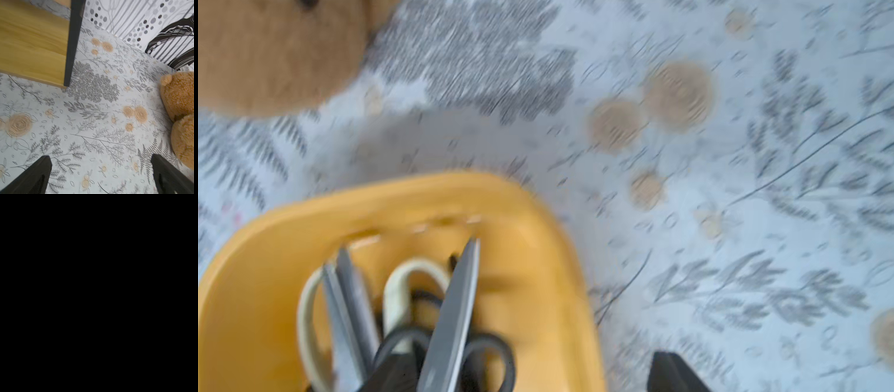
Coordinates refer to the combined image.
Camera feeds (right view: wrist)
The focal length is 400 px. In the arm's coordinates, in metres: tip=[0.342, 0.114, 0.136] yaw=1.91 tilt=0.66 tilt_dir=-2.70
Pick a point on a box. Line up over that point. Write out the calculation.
Box: pixel (247, 315)
Spot straight below the gripper: (550, 297)
Error right in the image ≈ -0.136 m
Error up in the image ≈ -0.004 m
Image right, in the arm's axes = (cos(yaw), sin(yaw)) = (cos(1.91), sin(1.91)) = (-0.333, 0.943)
Image up, in the arm's axes = (-sin(yaw), cos(yaw)) = (-0.943, -0.333)
Move = error right × image right + error up × image up = -0.136 × (-0.333, 0.943) + (-0.004) × (-0.943, -0.333) = (0.049, -0.127) m
New position = tip + move = (0.342, 0.114) + (0.049, -0.127) = (0.391, -0.013) m
Distance to move = √(0.049² + (-0.127)²) = 0.136 m
Already lined up (within 0.02 m)? 0.136 ≥ 0.02, so no
